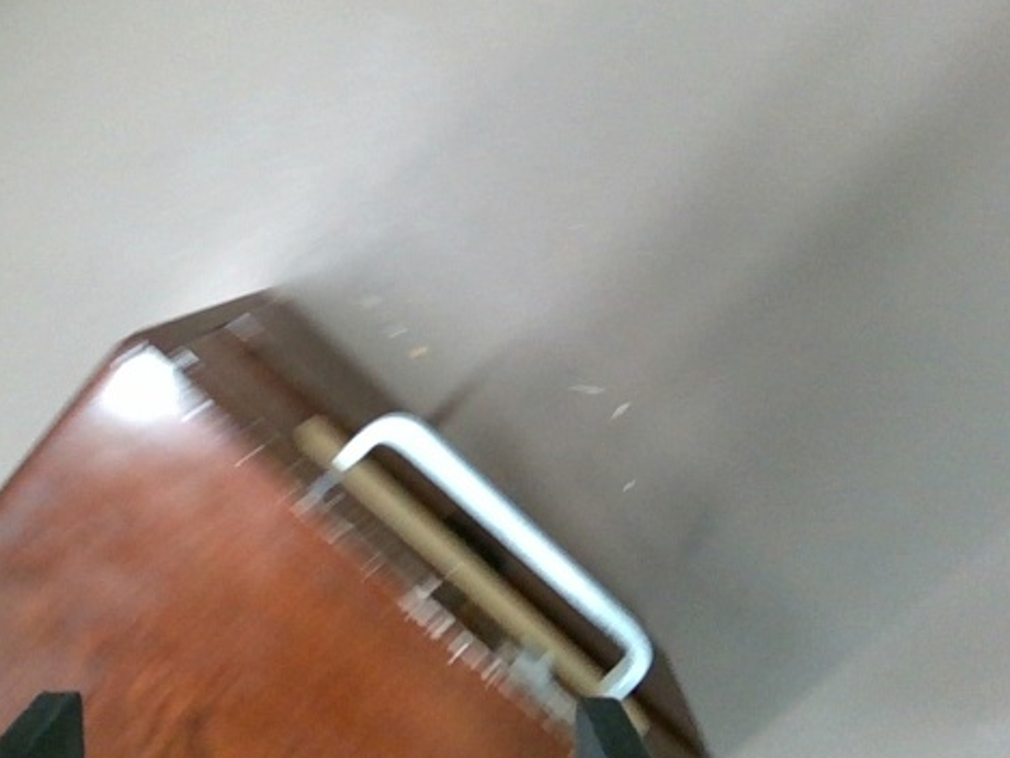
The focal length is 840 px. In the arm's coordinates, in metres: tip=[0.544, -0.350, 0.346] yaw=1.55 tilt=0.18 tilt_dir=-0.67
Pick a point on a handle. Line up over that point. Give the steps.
Handle: at (400, 432)
Spot straight below the gripper: (410, 441)
Gap right in the picture ≈ -0.004 m
Gap up in the picture ≈ 0.003 m
Picture right, in the arm's axes = (cos(yaw), sin(yaw)) = (cos(1.55), sin(1.55)) = (0.021, 1.000)
Picture up, in the arm's axes = (-sin(yaw), cos(yaw)) = (-1.000, 0.021)
Move = gap right · picture right + gap up · picture up = -0.004 · (0.021, 1.000) + 0.003 · (-1.000, 0.021) = (-0.003, -0.004) m
Target = tip + move = (0.544, -0.350) + (-0.003, -0.004) = (0.541, -0.354) m
Distance to move = √((-0.003)² + (-0.004)²) = 0.005 m
Lined up already (within 0.02 m)? 0.005 < 0.02, so yes
